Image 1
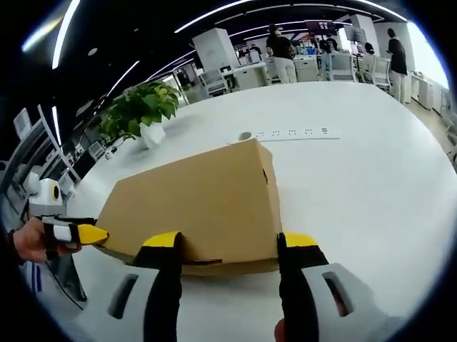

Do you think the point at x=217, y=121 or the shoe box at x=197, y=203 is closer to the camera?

The shoe box at x=197, y=203

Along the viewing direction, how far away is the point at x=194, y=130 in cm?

56.8cm

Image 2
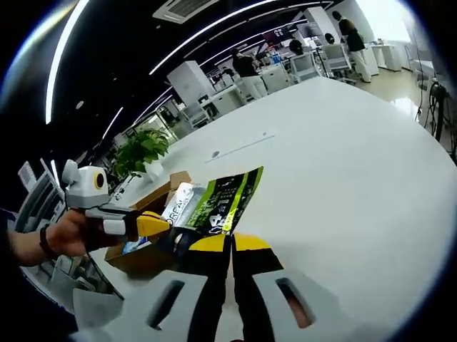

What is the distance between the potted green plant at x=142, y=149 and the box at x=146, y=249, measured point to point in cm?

60.5cm

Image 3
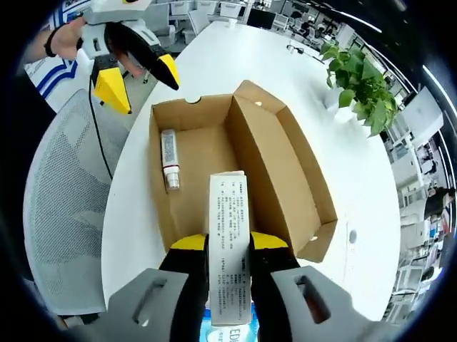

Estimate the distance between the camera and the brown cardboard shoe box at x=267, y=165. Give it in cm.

21.1cm

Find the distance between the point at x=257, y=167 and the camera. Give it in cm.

23.1cm

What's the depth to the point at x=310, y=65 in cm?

67.1cm

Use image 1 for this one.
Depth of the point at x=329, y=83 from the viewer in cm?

56.4cm

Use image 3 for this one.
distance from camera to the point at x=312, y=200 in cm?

27.4cm

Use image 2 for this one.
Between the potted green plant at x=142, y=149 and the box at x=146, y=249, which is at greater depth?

The potted green plant

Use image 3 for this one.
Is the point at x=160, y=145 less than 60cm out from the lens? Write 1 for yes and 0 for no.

1

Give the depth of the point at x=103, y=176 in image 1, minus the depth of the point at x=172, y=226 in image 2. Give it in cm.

45.6cm

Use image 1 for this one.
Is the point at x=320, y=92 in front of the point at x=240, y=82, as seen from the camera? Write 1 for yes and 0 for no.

1

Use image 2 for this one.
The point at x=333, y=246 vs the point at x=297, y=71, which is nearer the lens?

The point at x=333, y=246

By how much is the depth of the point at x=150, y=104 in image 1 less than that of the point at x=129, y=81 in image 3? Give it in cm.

90.5cm

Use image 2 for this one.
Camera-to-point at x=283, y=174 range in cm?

32.0cm

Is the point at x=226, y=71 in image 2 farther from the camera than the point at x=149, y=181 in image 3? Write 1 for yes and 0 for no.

1

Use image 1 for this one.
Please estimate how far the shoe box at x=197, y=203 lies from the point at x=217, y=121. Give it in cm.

47.1cm

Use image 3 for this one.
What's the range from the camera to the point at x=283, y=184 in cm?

22.0cm

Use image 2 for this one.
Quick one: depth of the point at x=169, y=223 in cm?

19.2cm

